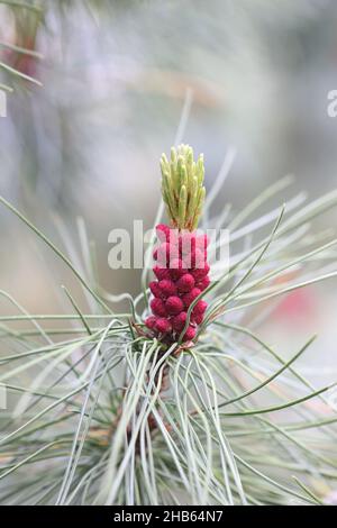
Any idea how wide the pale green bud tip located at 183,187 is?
approx. 1.3 centimetres
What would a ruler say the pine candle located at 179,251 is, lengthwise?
approx. 6.5 centimetres
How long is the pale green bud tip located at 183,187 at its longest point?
approx. 2.7 centimetres
